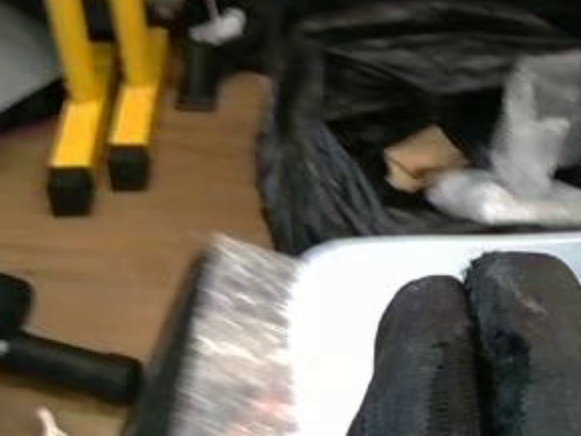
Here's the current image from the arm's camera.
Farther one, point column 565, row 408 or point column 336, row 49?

Point column 336, row 49

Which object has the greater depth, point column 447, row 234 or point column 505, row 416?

Point column 447, row 234

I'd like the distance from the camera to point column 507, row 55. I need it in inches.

Approximately 36.8in

